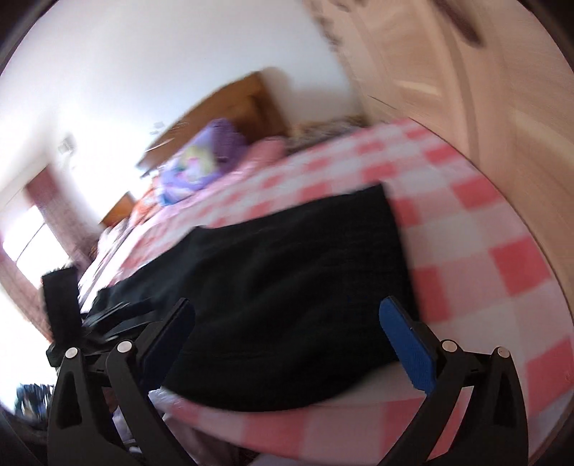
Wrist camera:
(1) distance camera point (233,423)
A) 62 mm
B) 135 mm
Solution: B
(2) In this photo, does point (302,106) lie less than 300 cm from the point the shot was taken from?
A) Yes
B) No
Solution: A
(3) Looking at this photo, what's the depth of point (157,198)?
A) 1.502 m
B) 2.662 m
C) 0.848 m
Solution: A
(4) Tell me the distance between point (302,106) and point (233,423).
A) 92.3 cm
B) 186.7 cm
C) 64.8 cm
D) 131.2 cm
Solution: B
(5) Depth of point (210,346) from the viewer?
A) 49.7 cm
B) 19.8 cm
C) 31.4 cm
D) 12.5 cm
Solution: B
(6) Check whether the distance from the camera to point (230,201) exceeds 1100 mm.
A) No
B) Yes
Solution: A
